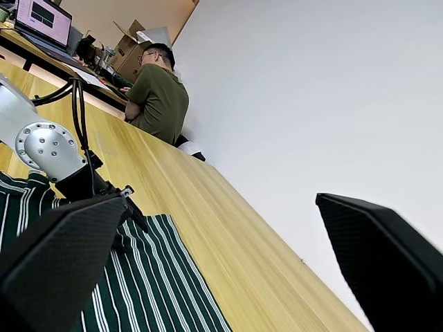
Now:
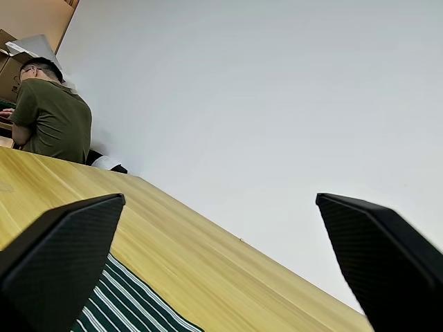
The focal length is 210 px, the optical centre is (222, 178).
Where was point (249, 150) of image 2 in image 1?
[338, 166]
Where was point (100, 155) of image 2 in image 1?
[187, 140]
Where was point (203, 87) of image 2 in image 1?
[300, 89]
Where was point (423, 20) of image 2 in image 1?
out of view
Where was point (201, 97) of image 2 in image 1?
[295, 99]
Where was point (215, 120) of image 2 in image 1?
[305, 125]
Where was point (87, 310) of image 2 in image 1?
[147, 283]
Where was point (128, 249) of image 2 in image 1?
[192, 234]
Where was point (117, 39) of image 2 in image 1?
[226, 35]
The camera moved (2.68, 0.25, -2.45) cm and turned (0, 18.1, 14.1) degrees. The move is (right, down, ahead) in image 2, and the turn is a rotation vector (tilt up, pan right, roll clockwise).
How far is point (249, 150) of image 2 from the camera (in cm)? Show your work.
In image 1: (338, 166)
Lens distortion: small
Corrected for the turn = (338, 166) rotated by (0, -18.1, -14.1) degrees = (257, 150)
Parallax in x = 257 - 249 = 8 px, too small to triangulate
Estimated depth ≈ 86.2 cm
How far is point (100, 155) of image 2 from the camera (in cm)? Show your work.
In image 1: (187, 140)
Lens distortion: small
Corrected for the turn = (187, 140) rotated by (0, -18.1, -14.1) degrees = (103, 155)
Parallax in x = 103 - 100 = 3 px, too small to triangulate
Estimated depth ≈ 129.4 cm
